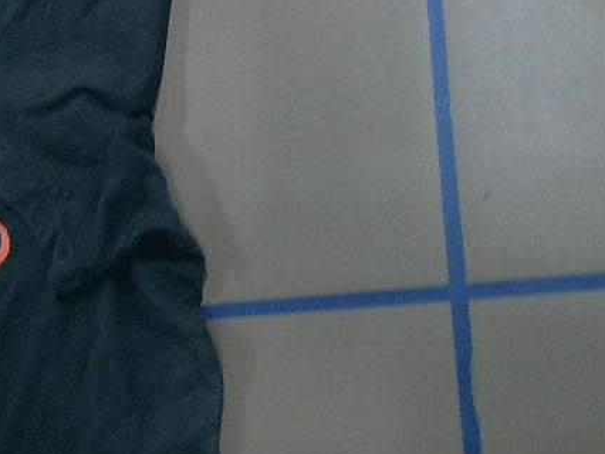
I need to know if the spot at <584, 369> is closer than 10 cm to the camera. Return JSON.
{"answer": false}

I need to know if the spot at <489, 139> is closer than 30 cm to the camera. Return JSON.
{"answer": false}

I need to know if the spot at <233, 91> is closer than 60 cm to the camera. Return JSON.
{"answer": true}

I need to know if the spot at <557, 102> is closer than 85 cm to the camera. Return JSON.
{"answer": true}

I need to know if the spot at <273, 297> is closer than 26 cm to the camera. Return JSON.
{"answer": false}

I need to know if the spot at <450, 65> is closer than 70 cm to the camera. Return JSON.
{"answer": true}

